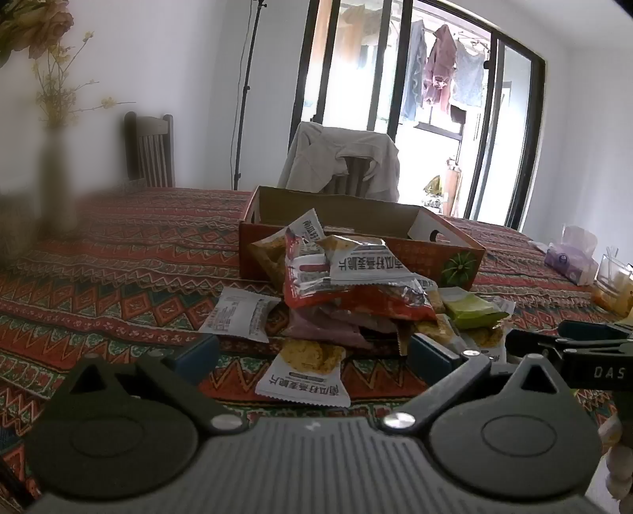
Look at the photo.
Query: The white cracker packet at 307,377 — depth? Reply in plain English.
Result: It's roughly 0.21 m from the lens.
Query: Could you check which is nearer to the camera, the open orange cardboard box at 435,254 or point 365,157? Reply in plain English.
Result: The open orange cardboard box at 435,254 sits closer.
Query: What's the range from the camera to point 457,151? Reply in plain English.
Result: That's 3.71 m.
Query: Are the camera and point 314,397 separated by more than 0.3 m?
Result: No
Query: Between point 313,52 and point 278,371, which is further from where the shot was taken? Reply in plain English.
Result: Point 313,52, I'd say.
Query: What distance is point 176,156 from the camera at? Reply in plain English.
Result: 1.31 m.
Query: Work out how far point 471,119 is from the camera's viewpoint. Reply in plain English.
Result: Close to 3.24 m.
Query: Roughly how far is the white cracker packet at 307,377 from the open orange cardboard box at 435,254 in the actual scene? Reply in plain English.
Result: 0.24 m
